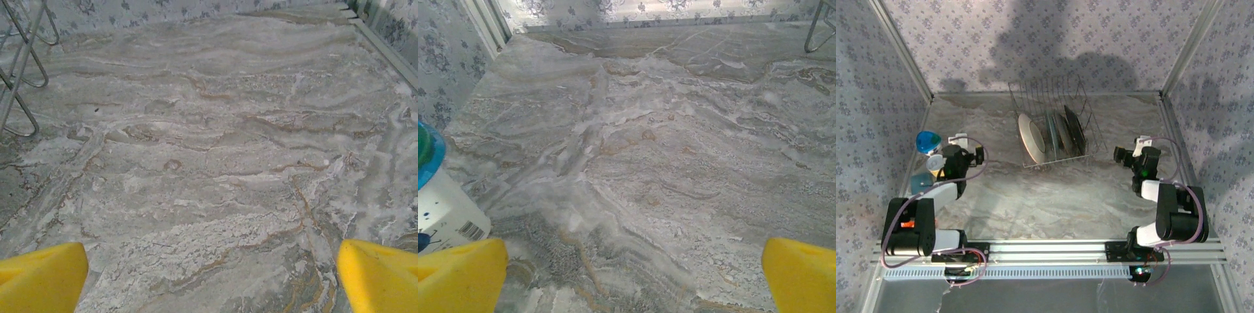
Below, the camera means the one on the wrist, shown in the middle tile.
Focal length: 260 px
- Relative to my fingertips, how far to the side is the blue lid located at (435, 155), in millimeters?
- 109 millimeters to the left.
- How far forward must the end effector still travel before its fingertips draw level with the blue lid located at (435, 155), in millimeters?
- 56 millimeters.
